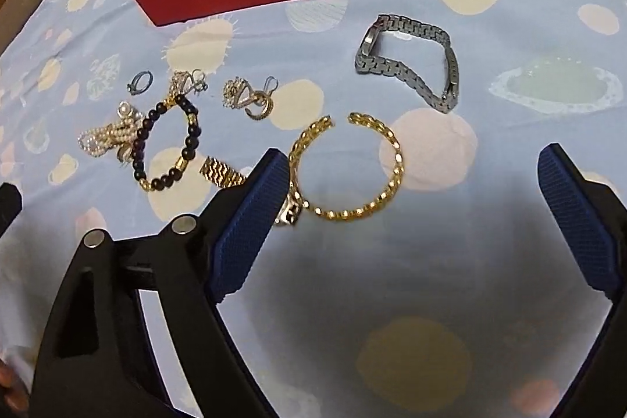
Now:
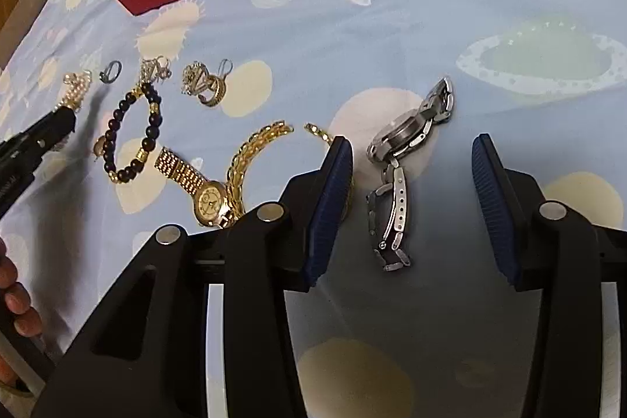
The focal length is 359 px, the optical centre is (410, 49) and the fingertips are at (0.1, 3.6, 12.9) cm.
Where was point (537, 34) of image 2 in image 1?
[550, 66]
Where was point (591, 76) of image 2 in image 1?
[592, 100]
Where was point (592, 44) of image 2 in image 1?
[593, 75]
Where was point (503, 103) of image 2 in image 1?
[526, 118]
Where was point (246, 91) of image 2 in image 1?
[296, 107]
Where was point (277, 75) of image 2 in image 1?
[327, 94]
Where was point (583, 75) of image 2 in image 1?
[586, 99]
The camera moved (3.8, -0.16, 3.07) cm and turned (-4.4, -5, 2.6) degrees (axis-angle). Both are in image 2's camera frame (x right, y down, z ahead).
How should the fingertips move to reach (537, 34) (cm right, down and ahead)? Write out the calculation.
Match in image 1: (550, 66)
Lens distortion: too large to triangulate
Estimated depth ≈ 15.1 cm
Right of the camera ≈ 5.6 cm
Down from the camera ≈ -0.7 cm
From the fingertips = (right, down, depth) − fingertips = (5.6, -0.7, 15.1) − (0.1, 3.6, 12.9) = (5.5, -4.3, 2.2) cm
Is that point where the fingertips would close? no
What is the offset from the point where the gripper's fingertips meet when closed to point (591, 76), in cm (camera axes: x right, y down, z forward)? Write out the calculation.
Match in image 1: (592, 100)
Lens distortion: too large to triangulate
Estimated depth ≈ 13.4 cm
Right of the camera ≈ 7.4 cm
Down from the camera ≈ 1.1 cm
From the fingertips = (right, down, depth) − fingertips = (7.4, 1.1, 13.4) − (0.1, 3.6, 12.9) = (7.3, -2.5, 0.5) cm
Is that point where the fingertips would close? no
